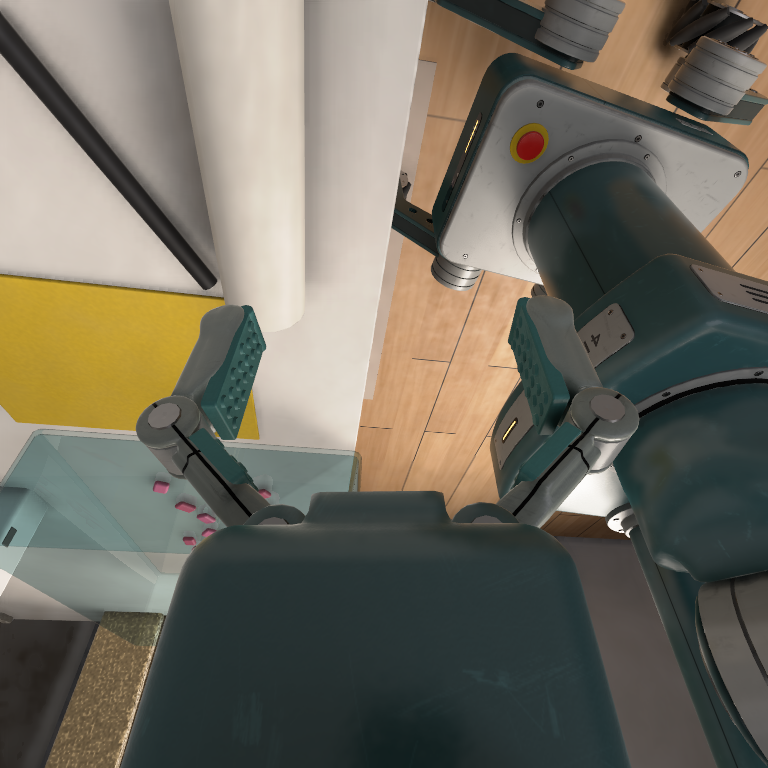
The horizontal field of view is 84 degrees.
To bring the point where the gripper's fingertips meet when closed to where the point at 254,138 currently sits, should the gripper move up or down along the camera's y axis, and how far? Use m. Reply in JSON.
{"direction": "up", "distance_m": 0.106}

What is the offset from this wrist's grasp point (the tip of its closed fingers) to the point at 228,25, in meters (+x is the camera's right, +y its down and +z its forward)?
(-0.066, -0.134, 0.061)

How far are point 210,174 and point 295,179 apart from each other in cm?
4.6

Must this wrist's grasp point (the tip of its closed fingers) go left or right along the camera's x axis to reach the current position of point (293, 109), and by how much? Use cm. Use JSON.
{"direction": "left", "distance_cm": 4.7}

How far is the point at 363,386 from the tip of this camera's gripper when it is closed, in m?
0.337

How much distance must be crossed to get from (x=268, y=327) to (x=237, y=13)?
0.581 feet

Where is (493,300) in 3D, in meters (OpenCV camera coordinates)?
(0.337, -0.257, 1.308)

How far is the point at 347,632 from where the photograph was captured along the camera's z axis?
2.02 inches

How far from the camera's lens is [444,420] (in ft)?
5.882

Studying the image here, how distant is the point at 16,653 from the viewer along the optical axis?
1.596 m

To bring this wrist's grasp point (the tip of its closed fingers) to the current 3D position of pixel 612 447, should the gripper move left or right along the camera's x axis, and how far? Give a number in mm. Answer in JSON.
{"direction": "right", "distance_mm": 46}

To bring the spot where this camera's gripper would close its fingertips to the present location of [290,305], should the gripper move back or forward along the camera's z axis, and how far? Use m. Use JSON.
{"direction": "forward", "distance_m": 0.188}

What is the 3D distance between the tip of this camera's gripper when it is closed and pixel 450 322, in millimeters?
1289

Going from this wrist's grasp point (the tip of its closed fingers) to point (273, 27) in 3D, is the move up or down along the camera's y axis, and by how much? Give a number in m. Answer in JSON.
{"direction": "up", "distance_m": 0.138}

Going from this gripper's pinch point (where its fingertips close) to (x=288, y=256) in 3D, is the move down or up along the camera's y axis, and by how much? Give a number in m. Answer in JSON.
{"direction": "up", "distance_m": 0.065}

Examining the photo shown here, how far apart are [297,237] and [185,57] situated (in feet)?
0.336

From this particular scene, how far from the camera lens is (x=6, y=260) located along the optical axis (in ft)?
1.101

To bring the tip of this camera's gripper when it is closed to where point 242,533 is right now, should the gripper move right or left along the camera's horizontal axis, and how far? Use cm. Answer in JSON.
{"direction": "left", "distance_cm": 2.1}

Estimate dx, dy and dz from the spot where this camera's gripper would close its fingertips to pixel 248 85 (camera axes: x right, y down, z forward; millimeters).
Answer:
(-63, -121, 78)

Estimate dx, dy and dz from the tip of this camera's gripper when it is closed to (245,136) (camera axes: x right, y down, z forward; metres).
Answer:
(-0.070, -0.107, 0.094)
